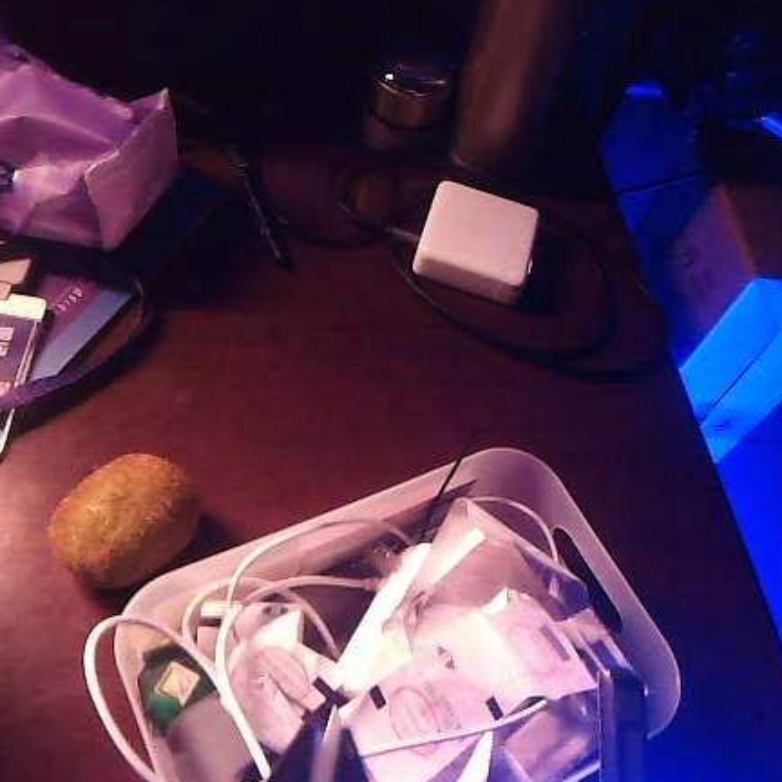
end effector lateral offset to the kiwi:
left 127 mm
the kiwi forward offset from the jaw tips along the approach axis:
255 mm
